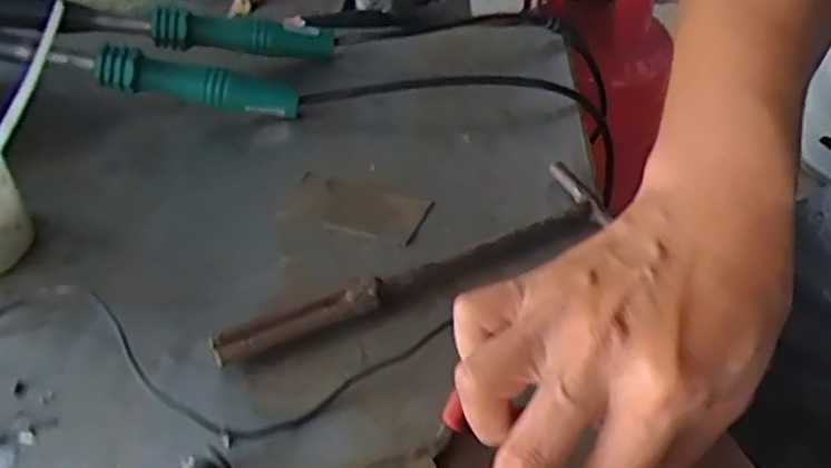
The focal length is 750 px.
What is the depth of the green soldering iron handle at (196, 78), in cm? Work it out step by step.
Edges: (94, 64), (299, 98)
Physical size ~ 13.2 cm
Apparent size = sqrt((299 - 94)**2 + (98 - 64)**2) = 208 px
Depth = focal length * physical size / apparent size = 750 * 13.2 / 208 = 47.6 cm
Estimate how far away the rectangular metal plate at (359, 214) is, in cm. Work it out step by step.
Edges: (300, 181), (430, 212)
Physical size ~ 7.8 cm
Apparent size = sqrt((430 - 300)**2 + (212 - 181)**2) = 134 px
Depth = focal length * physical size / apparent size = 750 * 7.8 / 134 = 43.7 cm
